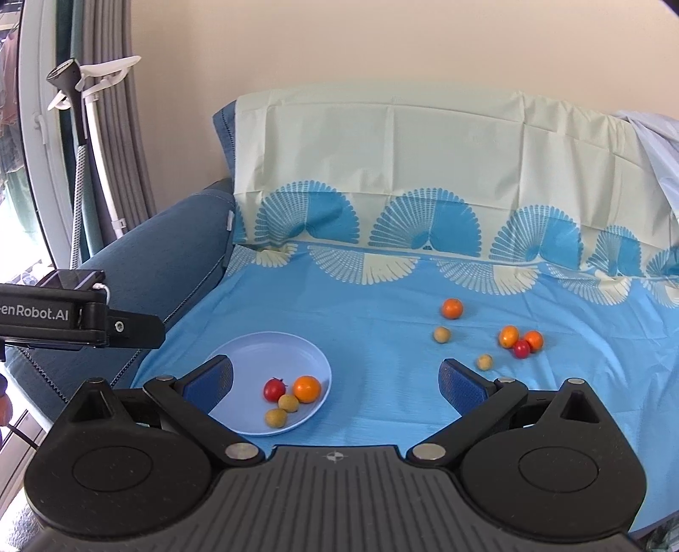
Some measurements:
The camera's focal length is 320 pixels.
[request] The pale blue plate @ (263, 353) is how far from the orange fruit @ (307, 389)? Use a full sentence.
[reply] The estimated distance from the pale blue plate @ (263, 353) to the orange fruit @ (307, 389) is 11.8 cm.
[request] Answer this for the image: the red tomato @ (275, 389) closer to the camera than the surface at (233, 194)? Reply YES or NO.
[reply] YES.
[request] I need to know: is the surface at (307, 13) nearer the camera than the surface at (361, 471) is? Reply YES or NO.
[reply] NO.
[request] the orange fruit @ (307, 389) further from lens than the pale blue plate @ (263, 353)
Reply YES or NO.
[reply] NO.
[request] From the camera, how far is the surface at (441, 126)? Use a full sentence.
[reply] The image puts the surface at (441, 126) at a depth of 62.3 cm.
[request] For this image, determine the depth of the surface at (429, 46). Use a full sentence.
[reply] Measured from the camera, the surface at (429, 46) is 61.0 cm away.
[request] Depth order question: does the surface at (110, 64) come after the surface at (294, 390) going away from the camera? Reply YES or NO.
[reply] YES.
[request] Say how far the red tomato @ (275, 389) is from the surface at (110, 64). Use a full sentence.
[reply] Measured in 3D, the distance from the red tomato @ (275, 389) to the surface at (110, 64) is 83.1 cm.
